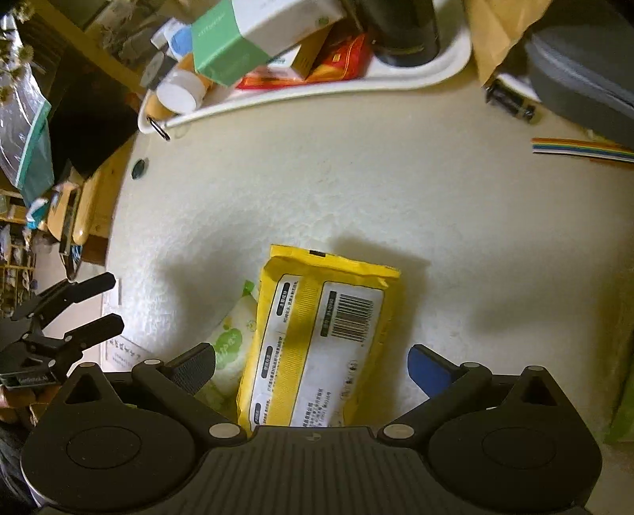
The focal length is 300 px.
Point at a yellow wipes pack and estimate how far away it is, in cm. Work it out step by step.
Location: (324, 308)
Edge pixels: (254, 336), (376, 360)
Span in pixels = √((376 − 254)² + (360 − 336)²) = 124 px
Real span ≈ 7.5 cm
Distance = focal length × real span / span in pixels = 300 × 7.5 / 124 = 18.1 cm
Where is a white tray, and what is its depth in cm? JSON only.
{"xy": [454, 54], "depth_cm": 16.9}
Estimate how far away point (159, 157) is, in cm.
32.3
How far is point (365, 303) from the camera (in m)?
0.17
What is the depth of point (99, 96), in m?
0.42
